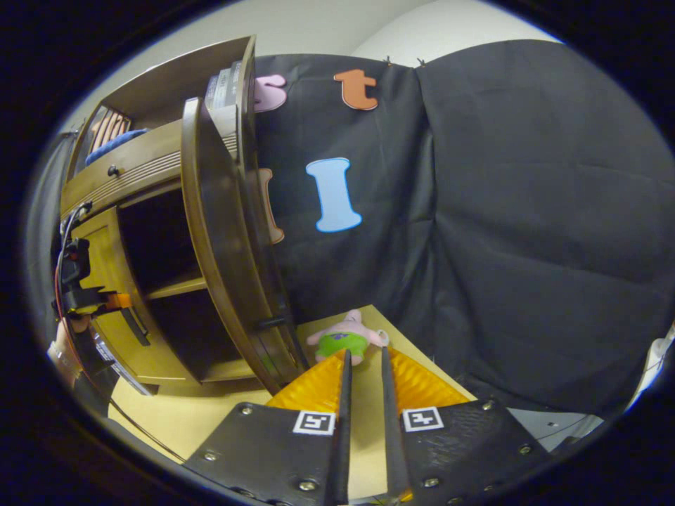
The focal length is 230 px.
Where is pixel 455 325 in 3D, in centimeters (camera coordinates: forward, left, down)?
(102.0, -62.2, 44.1)

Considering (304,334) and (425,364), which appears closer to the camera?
(425,364)

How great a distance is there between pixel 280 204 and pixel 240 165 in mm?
431

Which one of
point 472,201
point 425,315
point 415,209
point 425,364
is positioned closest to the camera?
point 425,364

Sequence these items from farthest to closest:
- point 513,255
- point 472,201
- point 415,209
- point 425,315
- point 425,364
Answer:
point 425,315 > point 415,209 > point 472,201 > point 513,255 > point 425,364

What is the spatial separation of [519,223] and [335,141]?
0.761m

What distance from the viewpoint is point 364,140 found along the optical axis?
2.628 feet

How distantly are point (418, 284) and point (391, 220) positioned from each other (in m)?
0.399

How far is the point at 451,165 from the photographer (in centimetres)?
77.4

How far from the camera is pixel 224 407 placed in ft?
1.446

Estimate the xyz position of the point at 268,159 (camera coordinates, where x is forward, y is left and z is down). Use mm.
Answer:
(745, 261, -392)

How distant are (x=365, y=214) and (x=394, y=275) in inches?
13.41

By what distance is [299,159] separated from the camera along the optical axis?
771 mm

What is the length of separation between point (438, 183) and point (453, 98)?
455mm

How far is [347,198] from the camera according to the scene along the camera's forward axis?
820 millimetres

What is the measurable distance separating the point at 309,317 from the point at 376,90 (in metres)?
1.186

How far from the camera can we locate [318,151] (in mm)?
781

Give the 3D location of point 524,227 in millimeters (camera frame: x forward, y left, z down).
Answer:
(561, -619, -105)

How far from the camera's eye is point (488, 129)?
1.829ft

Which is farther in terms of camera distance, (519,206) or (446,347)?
(446,347)

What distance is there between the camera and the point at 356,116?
0.775 meters

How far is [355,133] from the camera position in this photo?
790 mm

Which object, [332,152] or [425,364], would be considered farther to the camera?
[332,152]
